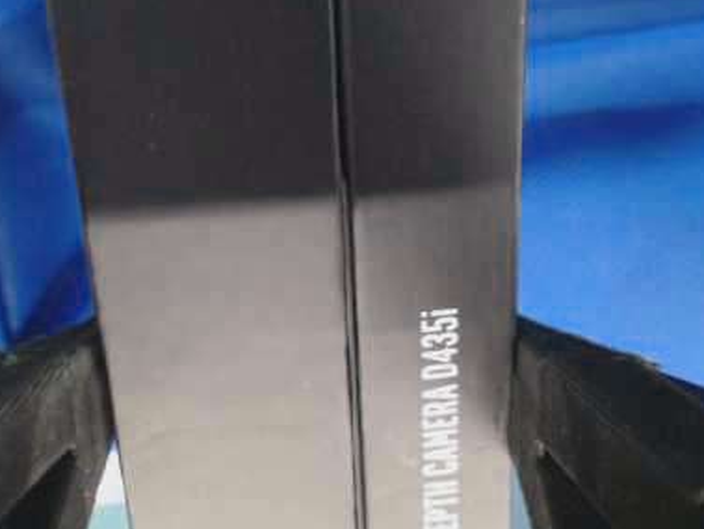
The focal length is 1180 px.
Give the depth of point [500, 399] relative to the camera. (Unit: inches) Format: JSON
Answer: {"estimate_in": 6.1}
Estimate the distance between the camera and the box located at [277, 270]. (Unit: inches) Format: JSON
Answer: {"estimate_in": 5.5}
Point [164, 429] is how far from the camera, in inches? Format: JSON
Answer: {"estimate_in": 5.8}
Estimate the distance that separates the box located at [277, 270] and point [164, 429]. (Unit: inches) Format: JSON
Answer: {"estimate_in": 1.0}
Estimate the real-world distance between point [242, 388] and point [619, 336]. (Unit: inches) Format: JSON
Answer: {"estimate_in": 5.1}
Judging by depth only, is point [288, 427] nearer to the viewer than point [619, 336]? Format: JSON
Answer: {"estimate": true}
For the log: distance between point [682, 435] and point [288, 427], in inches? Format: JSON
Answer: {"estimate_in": 2.2}
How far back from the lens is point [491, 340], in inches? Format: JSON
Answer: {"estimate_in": 5.9}
